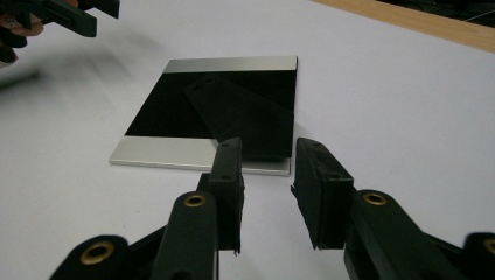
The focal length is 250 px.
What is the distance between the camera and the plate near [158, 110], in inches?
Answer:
About 10.3 inches
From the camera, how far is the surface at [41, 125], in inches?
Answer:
About 10.9 inches
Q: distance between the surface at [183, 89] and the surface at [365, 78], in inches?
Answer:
About 7.5 inches
